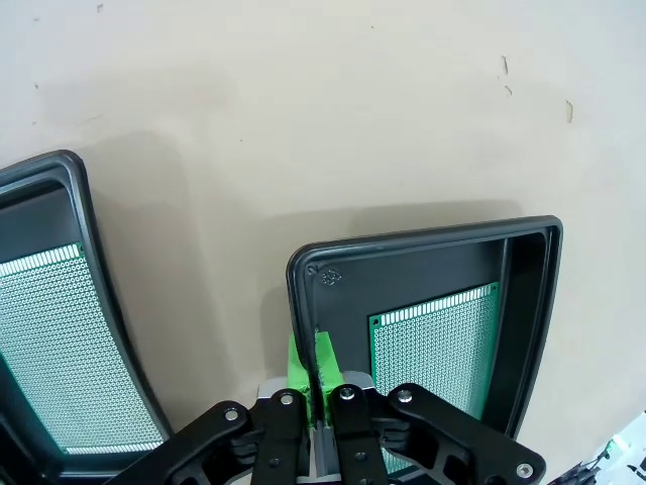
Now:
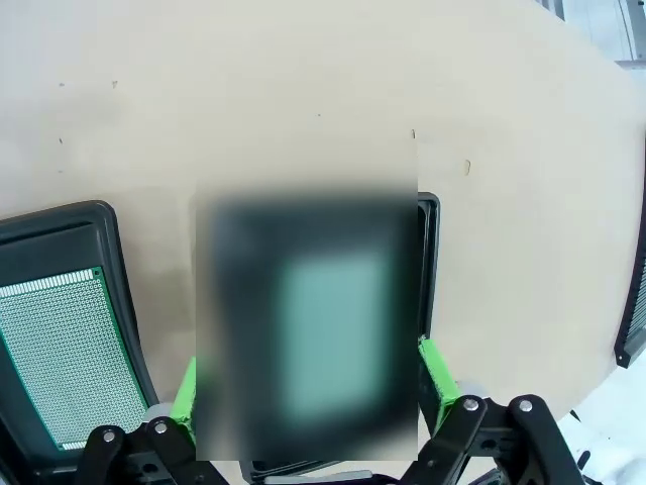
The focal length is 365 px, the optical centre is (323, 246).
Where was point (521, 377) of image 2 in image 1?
[612, 375]
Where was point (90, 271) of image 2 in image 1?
[75, 247]
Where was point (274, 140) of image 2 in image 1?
[314, 64]
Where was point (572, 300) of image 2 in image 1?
out of view
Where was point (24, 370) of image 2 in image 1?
[16, 365]
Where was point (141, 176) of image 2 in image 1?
[135, 119]
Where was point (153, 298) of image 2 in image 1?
[157, 281]
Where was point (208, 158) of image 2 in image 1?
[223, 89]
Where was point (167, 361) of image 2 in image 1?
[179, 361]
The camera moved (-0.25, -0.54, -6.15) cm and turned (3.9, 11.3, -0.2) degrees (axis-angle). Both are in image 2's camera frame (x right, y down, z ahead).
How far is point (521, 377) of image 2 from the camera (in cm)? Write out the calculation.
Same point in image 1: (612, 375)
Lens distortion: too large to triangulate
Depth ≈ 37.3 cm
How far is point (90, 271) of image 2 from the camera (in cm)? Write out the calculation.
Same point in image 1: (75, 247)
Lens distortion: too large to triangulate
Depth ≈ 16.7 cm
